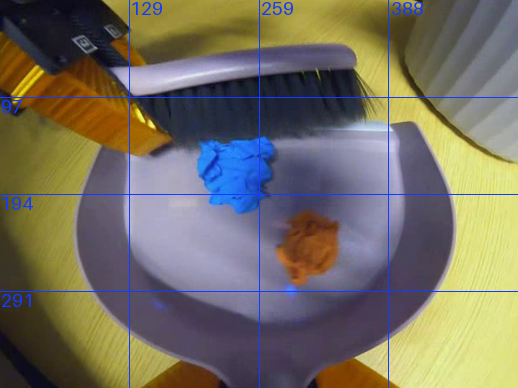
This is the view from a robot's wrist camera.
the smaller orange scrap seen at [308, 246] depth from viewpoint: 15 centimeters
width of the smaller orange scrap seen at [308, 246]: 3 centimeters
